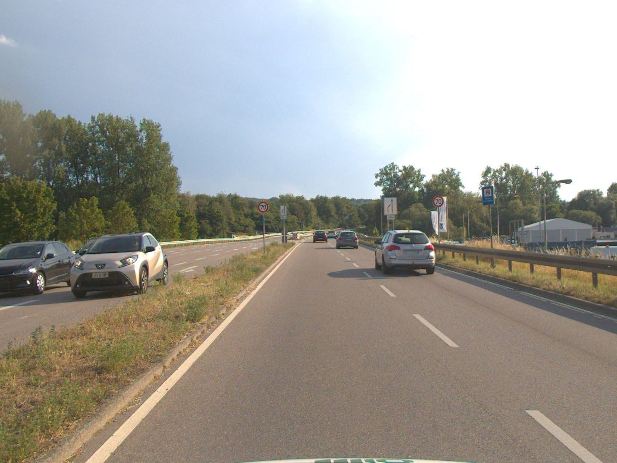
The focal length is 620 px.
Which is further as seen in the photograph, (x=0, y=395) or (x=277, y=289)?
(x=277, y=289)

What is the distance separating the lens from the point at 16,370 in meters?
5.99

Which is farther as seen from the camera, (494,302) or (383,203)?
(383,203)

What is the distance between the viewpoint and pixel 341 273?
22.2m

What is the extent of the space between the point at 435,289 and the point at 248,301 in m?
5.18

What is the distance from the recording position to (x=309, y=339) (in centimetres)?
885

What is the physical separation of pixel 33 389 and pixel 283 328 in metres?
4.69

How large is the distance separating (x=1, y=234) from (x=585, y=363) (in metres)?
73.9

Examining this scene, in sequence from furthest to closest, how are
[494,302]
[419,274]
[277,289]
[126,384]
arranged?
[419,274] > [277,289] > [494,302] > [126,384]

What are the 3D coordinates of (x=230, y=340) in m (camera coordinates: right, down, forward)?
(-1.10, 1.46, 8.80)

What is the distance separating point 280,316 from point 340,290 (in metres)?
5.10

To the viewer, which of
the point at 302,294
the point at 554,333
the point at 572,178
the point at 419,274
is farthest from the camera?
the point at 572,178

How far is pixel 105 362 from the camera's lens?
6365 millimetres

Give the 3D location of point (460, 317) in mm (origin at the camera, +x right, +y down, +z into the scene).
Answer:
(2693, 1457, 10973)

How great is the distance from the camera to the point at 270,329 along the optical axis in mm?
9811

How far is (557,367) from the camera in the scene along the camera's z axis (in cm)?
686

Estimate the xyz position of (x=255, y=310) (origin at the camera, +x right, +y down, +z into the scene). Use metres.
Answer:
(-1.03, 1.46, 12.20)

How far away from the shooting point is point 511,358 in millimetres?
7433

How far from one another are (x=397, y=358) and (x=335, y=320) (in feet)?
10.6

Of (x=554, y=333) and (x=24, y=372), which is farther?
(x=554, y=333)

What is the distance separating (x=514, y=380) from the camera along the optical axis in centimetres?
640

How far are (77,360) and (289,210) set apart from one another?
52.8 m

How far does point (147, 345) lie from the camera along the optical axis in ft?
23.6
